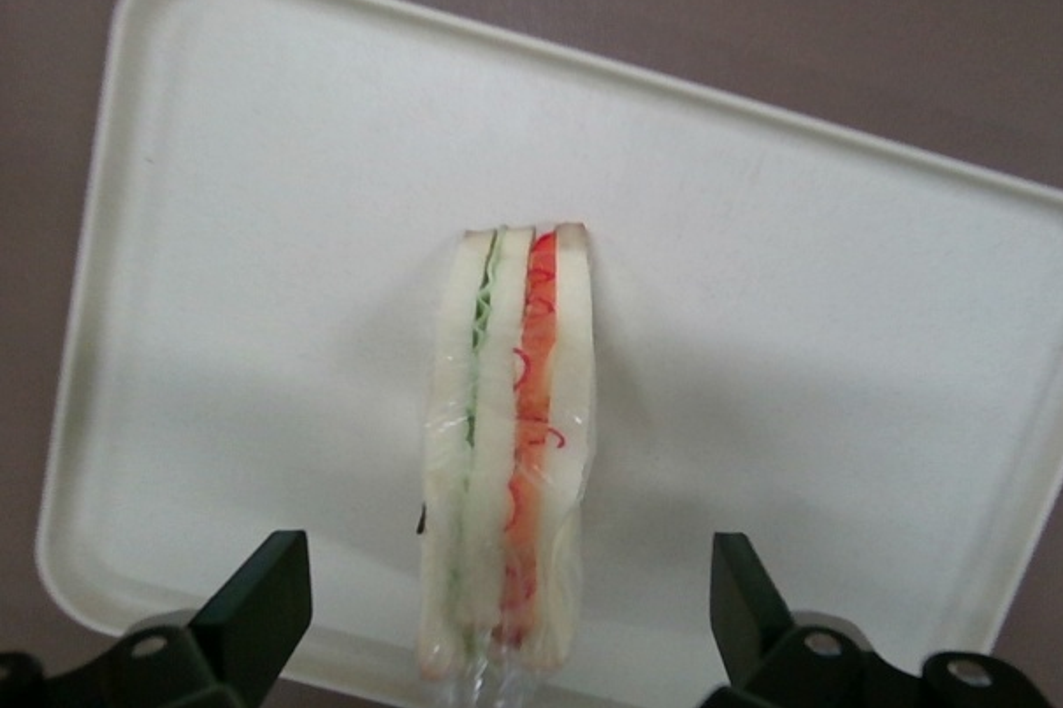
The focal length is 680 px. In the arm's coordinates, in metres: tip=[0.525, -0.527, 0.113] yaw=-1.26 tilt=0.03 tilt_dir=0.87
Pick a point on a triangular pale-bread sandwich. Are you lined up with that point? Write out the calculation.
Triangular pale-bread sandwich: at (505, 455)
Where the gripper would land: (525, 493)
Gap right in the image ≈ -0.006 m
Gap up in the image ≈ 0.009 m
Image right, in the arm's axes = (cos(yaw), sin(yaw)) = (cos(-1.26), sin(-1.26)) = (0.306, -0.952)
Image up, in the arm's axes = (-sin(yaw), cos(yaw)) = (0.952, 0.306)
Move = gap right · image right + gap up · image up = -0.006 · (0.306, -0.952) + 0.009 · (0.952, 0.306) = (0.007, 0.008) m
New position = tip + move = (0.525, -0.527) + (0.007, 0.008) = (0.532, -0.519) m
Length of the move = √(0.007² + 0.008²) = 0.011 m
Lined up (within 0.02 m)? 0.011 < 0.02, so yes
